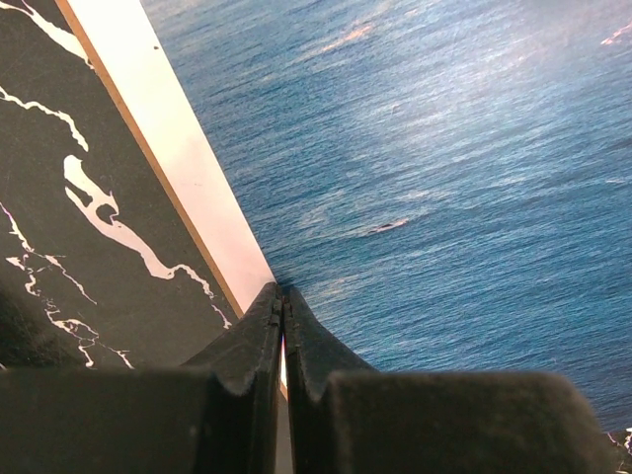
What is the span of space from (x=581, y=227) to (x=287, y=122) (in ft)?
0.325

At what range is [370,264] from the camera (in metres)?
0.145

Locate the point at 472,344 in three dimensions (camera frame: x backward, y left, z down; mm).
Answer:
(-164, -59, 41)

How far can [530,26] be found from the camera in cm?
11.1

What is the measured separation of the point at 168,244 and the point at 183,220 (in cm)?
1.1

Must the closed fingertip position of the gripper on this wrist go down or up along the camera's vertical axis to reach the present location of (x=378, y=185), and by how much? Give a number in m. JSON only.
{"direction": "up", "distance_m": 0.035}

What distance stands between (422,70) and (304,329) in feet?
0.243

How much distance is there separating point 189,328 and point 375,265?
0.075 m

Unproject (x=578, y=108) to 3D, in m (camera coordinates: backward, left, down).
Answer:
(-0.122, -0.072, -0.035)

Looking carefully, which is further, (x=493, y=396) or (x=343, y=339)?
(x=343, y=339)

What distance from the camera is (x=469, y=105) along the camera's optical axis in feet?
0.395

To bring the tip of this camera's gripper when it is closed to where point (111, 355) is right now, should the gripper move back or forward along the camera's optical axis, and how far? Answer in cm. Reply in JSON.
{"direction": "forward", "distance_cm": 1.8}

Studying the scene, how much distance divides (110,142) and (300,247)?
0.067m

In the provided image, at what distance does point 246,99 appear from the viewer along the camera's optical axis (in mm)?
117

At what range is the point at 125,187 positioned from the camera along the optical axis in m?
0.131

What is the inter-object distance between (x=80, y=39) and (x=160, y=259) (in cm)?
7.1

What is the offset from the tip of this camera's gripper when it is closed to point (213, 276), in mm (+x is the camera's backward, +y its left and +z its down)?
(0, 24, -5)

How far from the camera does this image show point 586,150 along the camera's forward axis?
5.03 inches

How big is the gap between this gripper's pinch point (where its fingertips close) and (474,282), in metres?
0.067

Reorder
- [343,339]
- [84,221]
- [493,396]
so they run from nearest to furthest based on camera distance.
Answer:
[493,396]
[84,221]
[343,339]

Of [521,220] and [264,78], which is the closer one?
[264,78]

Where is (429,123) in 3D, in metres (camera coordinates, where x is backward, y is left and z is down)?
(-0.122, -0.032, -0.032)

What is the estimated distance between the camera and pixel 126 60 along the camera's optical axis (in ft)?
0.364

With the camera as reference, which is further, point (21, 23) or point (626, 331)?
point (626, 331)

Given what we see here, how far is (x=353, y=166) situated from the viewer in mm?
128

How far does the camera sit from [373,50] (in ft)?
0.367

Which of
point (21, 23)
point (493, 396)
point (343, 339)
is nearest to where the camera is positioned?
point (493, 396)
